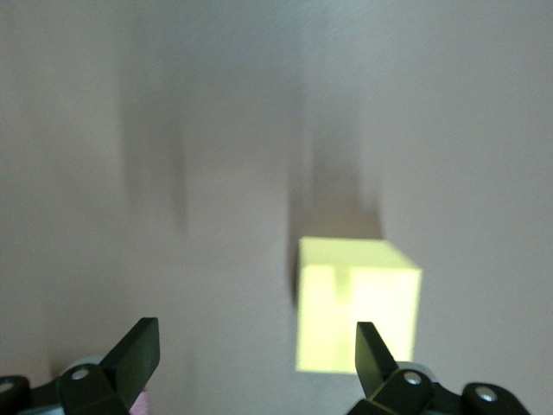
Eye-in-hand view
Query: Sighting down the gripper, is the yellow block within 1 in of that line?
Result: no
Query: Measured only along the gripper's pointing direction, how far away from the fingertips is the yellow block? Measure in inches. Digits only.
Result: 0.4
